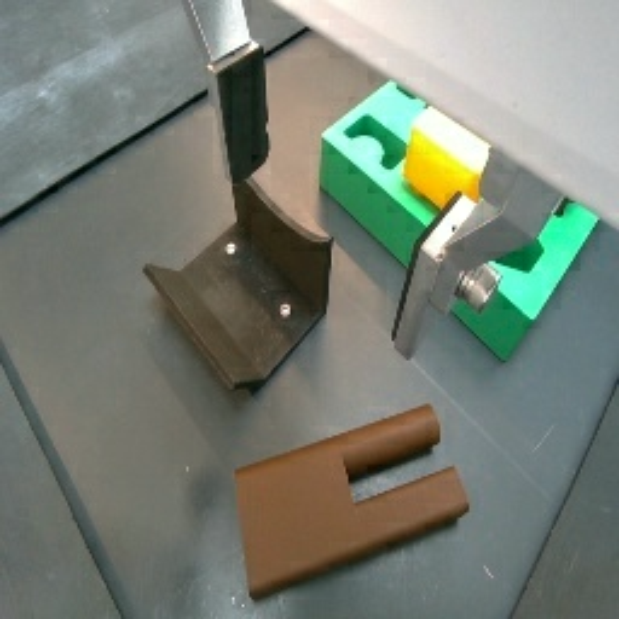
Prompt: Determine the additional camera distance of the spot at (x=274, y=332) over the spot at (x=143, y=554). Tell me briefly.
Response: That's about 2.8 inches.

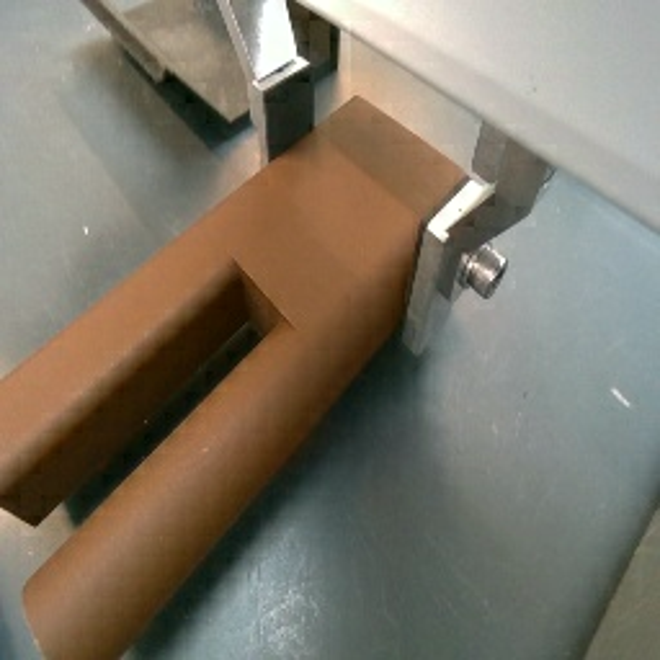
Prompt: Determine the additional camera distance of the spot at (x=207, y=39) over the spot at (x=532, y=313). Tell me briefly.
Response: That's about 3.2 inches.

